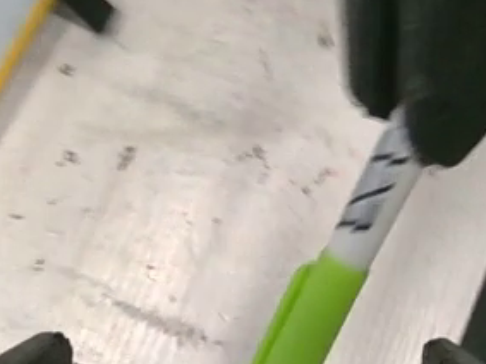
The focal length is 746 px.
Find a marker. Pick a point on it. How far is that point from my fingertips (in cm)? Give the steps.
Where the fingertips would meet: at (243, 351), depth: about 14.9 cm
Marker: at (326, 303), depth: about 15.1 cm
Forward = object depth - fingertip depth = 15.1 - 14.9 = 0.2 cm
Right of the fingertips: about 1.7 cm
Down from the fingertips: about -1.0 cm
Straight-line distance = sqrt(forward^2 + right^2 + down^2) = sqrt(0.2^2 + 1.7^2 + (-1.0)^2) = 2.0 cm
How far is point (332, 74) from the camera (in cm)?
31.1
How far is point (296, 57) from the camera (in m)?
0.311
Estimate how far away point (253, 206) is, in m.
0.309
